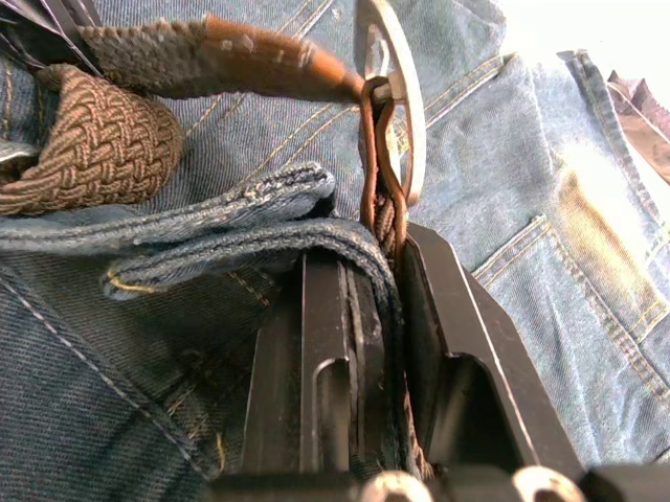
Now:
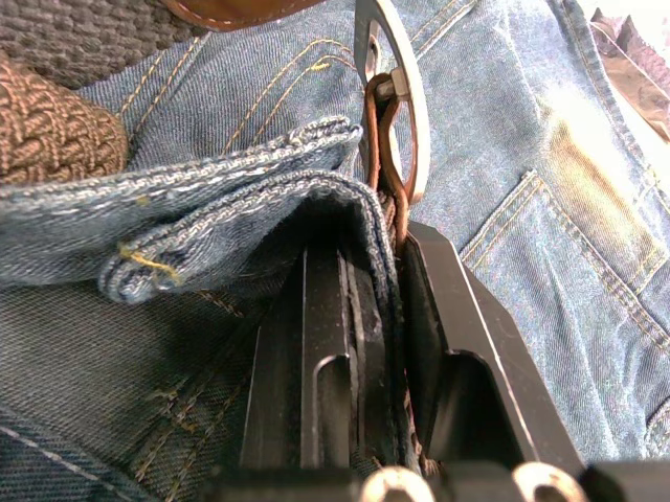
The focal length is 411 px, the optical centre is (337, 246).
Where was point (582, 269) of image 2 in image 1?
[585, 312]
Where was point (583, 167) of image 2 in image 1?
[590, 218]
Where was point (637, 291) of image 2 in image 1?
[637, 340]
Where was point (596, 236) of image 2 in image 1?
[600, 283]
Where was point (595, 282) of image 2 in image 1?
[596, 327]
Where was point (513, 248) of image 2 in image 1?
[517, 282]
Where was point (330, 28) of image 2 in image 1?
hidden
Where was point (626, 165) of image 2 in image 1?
[640, 220]
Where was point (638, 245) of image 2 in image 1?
[640, 296]
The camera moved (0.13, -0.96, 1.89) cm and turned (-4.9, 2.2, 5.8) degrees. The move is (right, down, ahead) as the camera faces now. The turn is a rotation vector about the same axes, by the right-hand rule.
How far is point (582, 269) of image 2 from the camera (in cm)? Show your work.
Match in image 1: (585, 312)
Lens distortion: small
With the camera's turn undone = (585, 312) rotated by (4.9, -2.2, -5.8) degrees = (566, 252)
Parallax in y = 252 - 269 = -17 px
Pixels from centre = 252 - 246 = 6 px
Depth = (focal length * move down - pixels from centre * move ahead) / parallax = (411 * (-0.96) - 6 * 1.89) / (-17) = (-394.56 - 11.34) / (-17) = -405.9 / (-17) = 23.9 cm
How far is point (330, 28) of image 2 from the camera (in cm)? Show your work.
Match in image 1: hidden, so can't triangulate
Estimated depth: about 17.4 cm
